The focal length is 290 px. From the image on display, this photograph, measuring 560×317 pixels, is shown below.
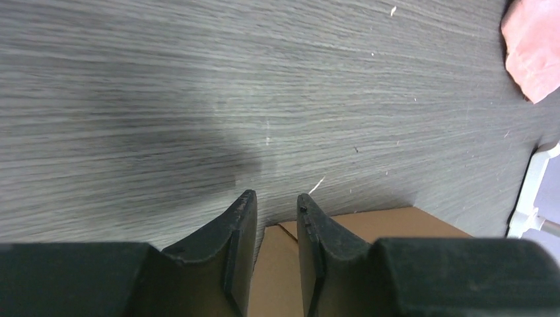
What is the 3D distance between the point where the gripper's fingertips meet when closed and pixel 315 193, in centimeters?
5.5

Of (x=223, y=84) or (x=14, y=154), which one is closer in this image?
(x=14, y=154)

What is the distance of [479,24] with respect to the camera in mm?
235

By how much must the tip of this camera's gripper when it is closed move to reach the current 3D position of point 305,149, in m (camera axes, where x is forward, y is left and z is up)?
(0.026, -0.018, 0.024)

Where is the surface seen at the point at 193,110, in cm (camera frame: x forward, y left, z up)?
(12.7, 3.9, 2.2)

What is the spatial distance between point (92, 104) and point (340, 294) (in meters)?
0.11

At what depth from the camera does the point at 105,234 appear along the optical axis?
0.12 m

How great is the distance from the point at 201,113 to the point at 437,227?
23.4 centimetres

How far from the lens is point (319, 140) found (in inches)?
7.06

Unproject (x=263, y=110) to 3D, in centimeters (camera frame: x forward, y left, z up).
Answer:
(14.8, 0.8, 2.6)

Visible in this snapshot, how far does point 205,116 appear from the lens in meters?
0.13

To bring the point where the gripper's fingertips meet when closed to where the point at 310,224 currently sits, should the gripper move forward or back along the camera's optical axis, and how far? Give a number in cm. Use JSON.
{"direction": "back", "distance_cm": 5.6}

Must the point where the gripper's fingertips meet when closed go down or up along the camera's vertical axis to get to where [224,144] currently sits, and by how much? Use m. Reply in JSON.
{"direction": "up", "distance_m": 0.026}

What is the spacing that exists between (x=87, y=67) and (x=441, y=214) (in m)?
0.38

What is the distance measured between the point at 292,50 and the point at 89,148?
10.1 centimetres

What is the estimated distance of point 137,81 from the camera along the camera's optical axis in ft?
0.36

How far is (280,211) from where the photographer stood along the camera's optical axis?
0.18 metres

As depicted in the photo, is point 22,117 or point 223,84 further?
point 223,84

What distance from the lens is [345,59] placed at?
0.17 meters

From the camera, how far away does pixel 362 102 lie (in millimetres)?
188

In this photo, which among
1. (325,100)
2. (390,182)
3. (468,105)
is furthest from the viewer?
(468,105)

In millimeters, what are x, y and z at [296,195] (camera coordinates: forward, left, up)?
(186, -11, -23)

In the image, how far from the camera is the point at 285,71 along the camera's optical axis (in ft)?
0.48

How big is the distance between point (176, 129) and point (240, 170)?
42 millimetres

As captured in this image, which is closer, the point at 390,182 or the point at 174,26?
the point at 174,26

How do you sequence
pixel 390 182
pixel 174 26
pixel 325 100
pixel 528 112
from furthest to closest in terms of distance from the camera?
pixel 528 112 → pixel 390 182 → pixel 325 100 → pixel 174 26

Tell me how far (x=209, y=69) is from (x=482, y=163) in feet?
1.25
